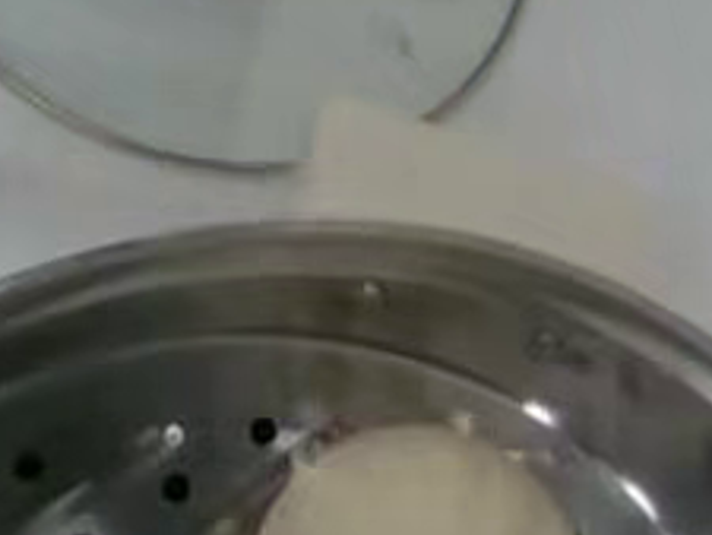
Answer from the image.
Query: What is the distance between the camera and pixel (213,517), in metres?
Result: 0.236 m.
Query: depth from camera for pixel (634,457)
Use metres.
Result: 0.249 m.
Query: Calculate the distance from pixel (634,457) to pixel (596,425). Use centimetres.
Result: 1.6 cm.
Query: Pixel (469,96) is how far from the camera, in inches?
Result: 18.1 in.
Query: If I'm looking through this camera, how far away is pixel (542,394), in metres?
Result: 0.241 m.
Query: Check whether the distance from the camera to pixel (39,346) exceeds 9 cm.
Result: Yep.
